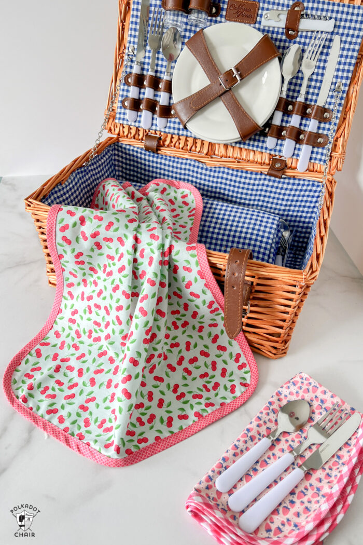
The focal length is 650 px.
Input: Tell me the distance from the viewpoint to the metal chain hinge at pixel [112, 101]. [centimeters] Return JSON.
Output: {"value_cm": 104.7}
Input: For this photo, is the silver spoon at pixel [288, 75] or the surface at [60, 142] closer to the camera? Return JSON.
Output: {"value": "silver spoon at pixel [288, 75]"}
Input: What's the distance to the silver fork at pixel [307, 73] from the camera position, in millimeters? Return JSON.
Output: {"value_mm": 956}
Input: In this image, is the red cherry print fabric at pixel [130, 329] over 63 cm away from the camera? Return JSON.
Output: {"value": true}
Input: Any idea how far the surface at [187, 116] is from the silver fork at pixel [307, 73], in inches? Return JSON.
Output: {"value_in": 7.3}
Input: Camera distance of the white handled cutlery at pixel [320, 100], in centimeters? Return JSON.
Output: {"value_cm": 96.1}
